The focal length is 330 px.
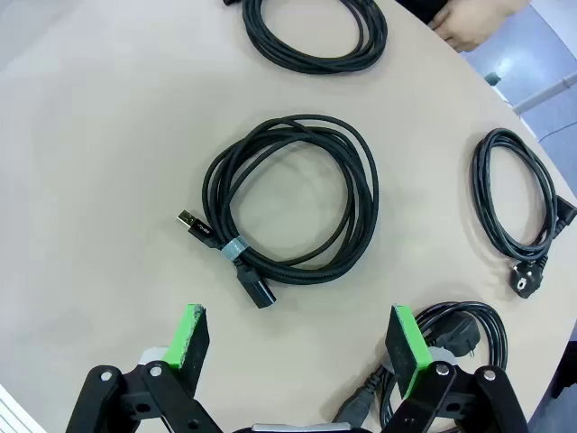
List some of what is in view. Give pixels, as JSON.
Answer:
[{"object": "little grey tie", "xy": [234, 248]}]

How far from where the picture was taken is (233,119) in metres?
0.26

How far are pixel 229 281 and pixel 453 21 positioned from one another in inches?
18.85

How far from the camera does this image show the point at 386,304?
26.7 cm

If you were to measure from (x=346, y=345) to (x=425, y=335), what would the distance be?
0.230 ft

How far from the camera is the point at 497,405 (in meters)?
0.07

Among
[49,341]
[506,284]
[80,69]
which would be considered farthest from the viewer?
[506,284]

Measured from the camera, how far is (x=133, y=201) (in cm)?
24.1

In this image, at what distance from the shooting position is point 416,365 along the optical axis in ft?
0.31

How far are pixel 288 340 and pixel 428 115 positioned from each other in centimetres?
25.3

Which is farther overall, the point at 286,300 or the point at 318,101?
the point at 318,101

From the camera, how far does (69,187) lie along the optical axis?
0.759 feet

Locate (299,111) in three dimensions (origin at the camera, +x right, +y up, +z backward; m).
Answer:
(0.008, 0.099, -0.274)

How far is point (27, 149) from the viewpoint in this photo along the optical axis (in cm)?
22.6

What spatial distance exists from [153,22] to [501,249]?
0.42 metres

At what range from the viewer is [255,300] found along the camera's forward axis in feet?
0.77

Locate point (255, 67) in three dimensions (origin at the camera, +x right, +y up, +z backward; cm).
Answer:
(-3.1, 14.3, -27.2)

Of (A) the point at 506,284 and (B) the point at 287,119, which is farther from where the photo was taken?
(A) the point at 506,284
